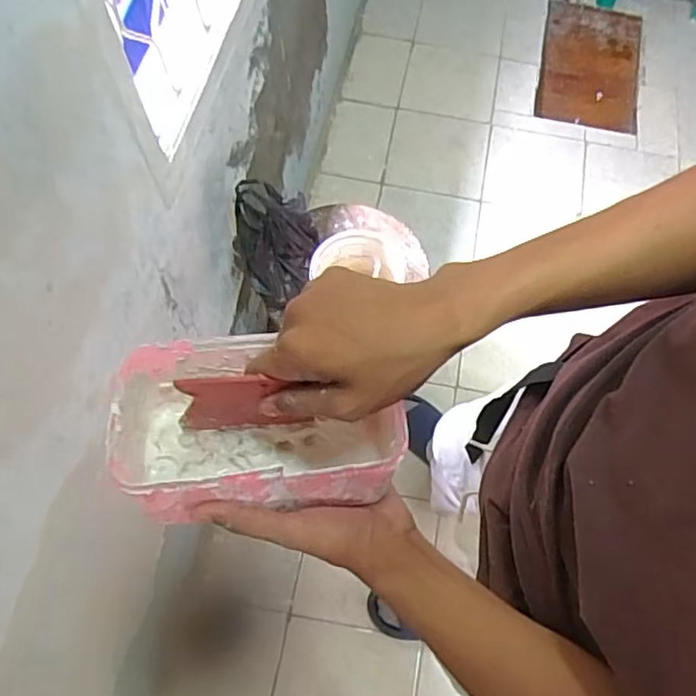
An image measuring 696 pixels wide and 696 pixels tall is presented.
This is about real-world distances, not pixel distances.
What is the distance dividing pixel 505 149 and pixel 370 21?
0.68 m

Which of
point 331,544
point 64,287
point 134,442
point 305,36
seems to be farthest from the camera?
point 305,36

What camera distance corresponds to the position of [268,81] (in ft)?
4.37

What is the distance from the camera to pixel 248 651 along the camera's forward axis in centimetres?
132.3

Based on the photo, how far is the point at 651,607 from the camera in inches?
11.33

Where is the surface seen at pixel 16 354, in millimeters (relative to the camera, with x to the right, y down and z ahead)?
(-339, 7, 661)

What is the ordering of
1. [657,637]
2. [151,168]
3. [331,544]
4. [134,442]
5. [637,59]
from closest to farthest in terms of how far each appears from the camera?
[657,637] → [331,544] → [134,442] → [151,168] → [637,59]

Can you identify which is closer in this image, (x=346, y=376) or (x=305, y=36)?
(x=346, y=376)

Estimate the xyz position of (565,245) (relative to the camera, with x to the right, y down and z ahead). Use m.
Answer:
(0.130, -0.061, 0.360)

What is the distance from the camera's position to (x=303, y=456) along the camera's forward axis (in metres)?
0.46

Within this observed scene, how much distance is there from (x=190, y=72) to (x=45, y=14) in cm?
40.8

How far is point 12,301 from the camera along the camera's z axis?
2.109 feet

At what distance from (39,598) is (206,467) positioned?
50.4 cm

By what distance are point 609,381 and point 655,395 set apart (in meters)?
0.06

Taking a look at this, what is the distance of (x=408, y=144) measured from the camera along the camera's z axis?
193.1 cm

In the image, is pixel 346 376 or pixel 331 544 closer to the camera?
pixel 346 376

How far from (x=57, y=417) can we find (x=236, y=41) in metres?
0.73

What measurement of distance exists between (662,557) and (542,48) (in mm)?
2227

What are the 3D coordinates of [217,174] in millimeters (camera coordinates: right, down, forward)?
(-232, -311, 1133)

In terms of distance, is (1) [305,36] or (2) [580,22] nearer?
(1) [305,36]

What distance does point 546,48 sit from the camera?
2131 millimetres

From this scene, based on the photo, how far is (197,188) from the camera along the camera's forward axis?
1.04m

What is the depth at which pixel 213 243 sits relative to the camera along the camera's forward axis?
1.17m
